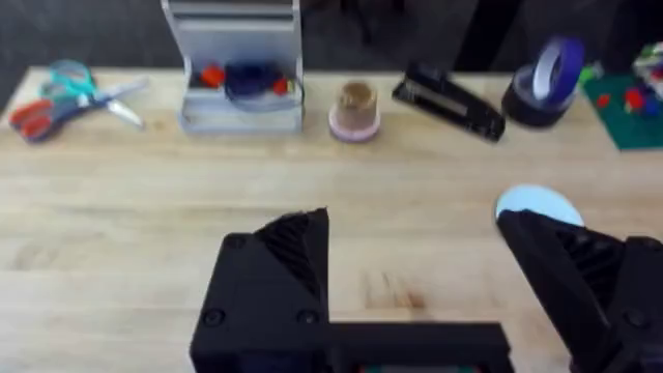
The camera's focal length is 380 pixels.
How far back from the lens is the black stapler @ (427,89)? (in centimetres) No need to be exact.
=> 58 cm from the camera.
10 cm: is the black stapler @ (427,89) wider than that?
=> no
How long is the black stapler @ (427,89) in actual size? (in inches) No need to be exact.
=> It's about 7 in long.
